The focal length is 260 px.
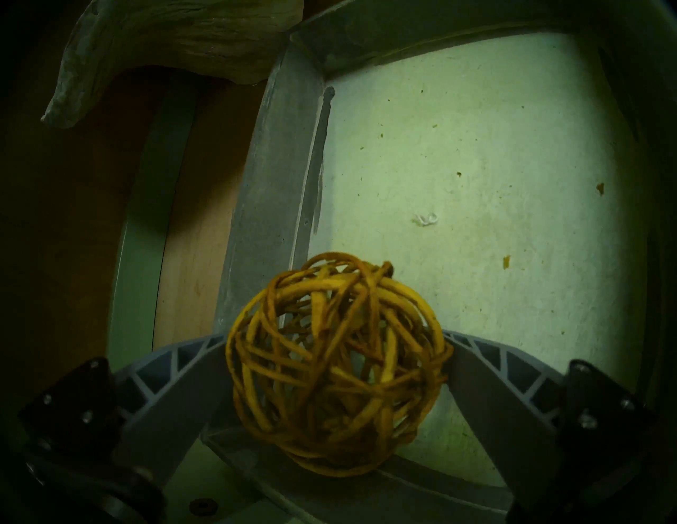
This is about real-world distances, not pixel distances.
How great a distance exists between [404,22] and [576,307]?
0.18 m

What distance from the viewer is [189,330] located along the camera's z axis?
0.24 m

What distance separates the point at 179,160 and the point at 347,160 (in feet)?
0.93

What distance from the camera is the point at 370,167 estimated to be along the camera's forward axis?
15.5 centimetres

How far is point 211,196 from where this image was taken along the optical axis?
0.26 metres

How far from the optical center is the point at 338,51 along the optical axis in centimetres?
16.8

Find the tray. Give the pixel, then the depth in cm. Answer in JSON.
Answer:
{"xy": [458, 164], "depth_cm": 12.5}

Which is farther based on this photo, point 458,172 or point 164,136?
point 164,136

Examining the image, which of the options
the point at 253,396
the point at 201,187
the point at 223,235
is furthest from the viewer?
the point at 201,187

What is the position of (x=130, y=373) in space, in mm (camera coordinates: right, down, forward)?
(-58, 31, 62)

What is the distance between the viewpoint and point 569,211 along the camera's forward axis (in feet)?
0.31

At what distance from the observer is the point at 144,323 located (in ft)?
0.93

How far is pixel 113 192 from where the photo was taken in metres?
0.27

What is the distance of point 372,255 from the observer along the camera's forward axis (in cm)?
14.3

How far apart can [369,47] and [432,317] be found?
18.6cm

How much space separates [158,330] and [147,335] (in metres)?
0.02

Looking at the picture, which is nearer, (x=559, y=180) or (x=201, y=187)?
(x=559, y=180)

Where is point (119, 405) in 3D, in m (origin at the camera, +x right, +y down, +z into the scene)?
(-0.057, 0.037, 0.055)
